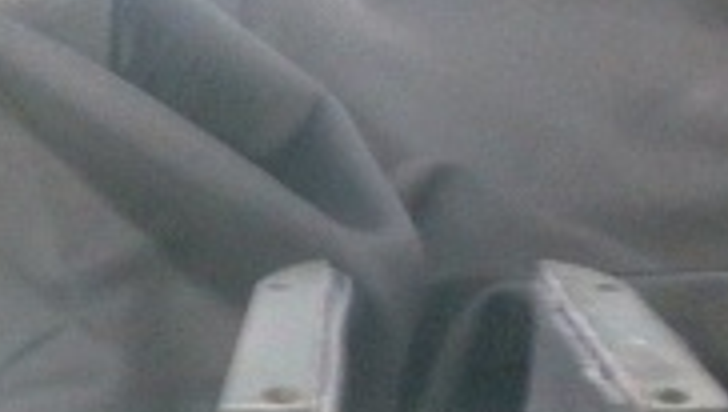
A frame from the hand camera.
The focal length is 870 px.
The shorts at (630, 82) or the spot at pixel (306, 306), farther from camera? Return JSON. -> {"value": "shorts at (630, 82)"}
The spot at pixel (318, 82) or the spot at pixel (442, 370), farther from camera? Return JSON. -> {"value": "spot at pixel (318, 82)"}
Need depth of the spot at pixel (58, 362) from the camera. I need it in mm. Return JSON. -> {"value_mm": 145}
So how far away from us is the spot at pixel (74, 306) in this picture? I need it in mm. Return JSON. -> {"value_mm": 152}
